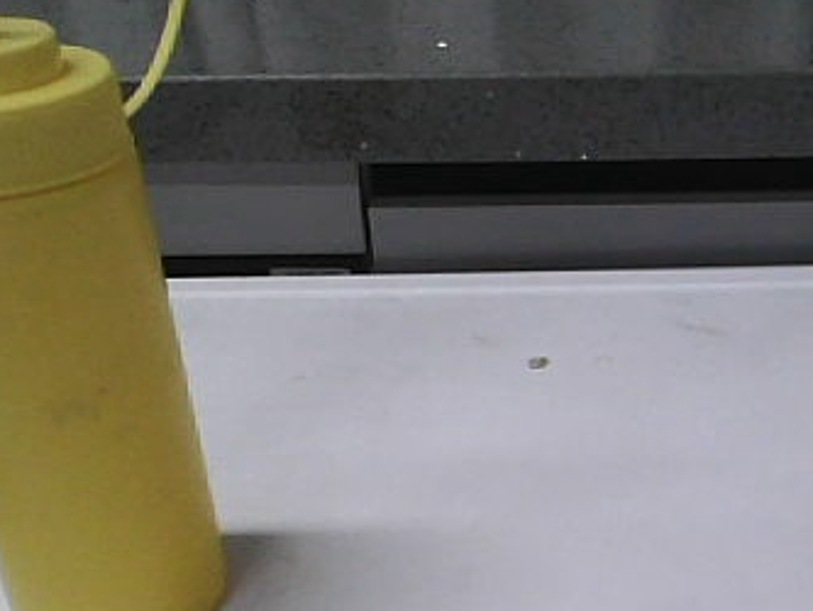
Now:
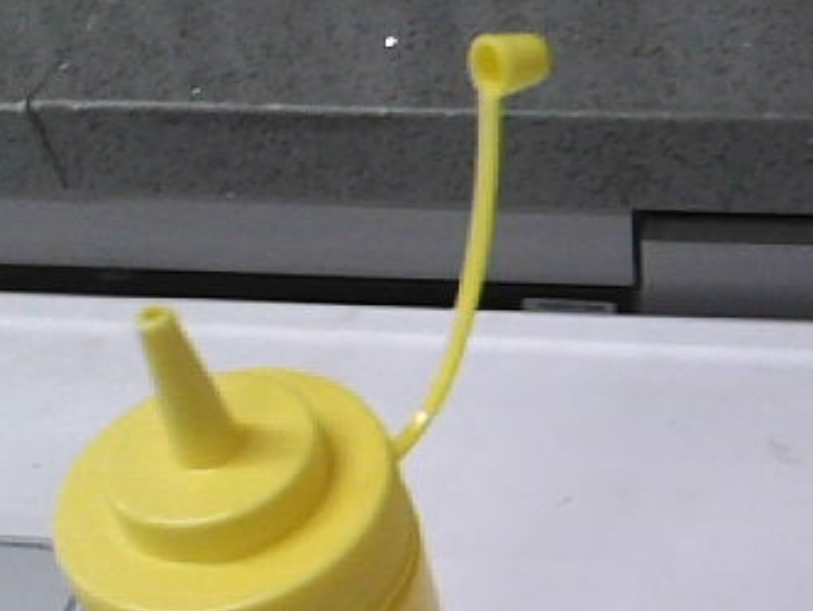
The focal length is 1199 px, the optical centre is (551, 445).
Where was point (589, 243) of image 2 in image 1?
[325, 211]
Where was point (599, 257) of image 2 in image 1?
[334, 226]
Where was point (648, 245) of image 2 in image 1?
[374, 210]
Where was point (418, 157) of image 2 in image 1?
[173, 120]
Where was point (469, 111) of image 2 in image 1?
[216, 77]
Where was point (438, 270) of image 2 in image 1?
[197, 247]
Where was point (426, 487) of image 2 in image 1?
hidden
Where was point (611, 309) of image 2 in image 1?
[346, 271]
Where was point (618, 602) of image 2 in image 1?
[342, 430]
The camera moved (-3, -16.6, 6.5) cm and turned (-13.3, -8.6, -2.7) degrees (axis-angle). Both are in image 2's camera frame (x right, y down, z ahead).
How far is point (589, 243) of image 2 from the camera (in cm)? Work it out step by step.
Same point in image 1: (325, 211)
Lens distortion: small
Corrected for the turn = (325, 211) rotated by (13.3, 8.6, 2.7) degrees = (517, -98)
Shift in y = -98 - 243 = -341 px
Pixels from centre = -98 - 445 = -543 px
Depth = (focal length × move down - pixels from centre × move ahead) / shift = (1199 × (-16.6) - (-543) × 6.5) / (-341) = (-19903.4 - (-3529.5)) / (-341) = -16373.9 / (-341) = 48.0 cm
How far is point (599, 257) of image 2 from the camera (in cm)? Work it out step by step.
Same point in image 1: (334, 226)
Lens distortion: small
Corrected for the turn = (334, 226) rotated by (13.3, 8.6, 2.7) degrees = (526, -81)
Shift in y = -81 - 257 = -338 px
Pixels from centre = -81 - 445 = -526 px
Depth = (focal length × move down - pixels from centre × move ahead) / shift = (1199 × (-16.6) - (-526) × 6.5) / (-338) = (-19903.4 - (-3419)) / (-338) = -16484.4 / (-338) = 48.8 cm
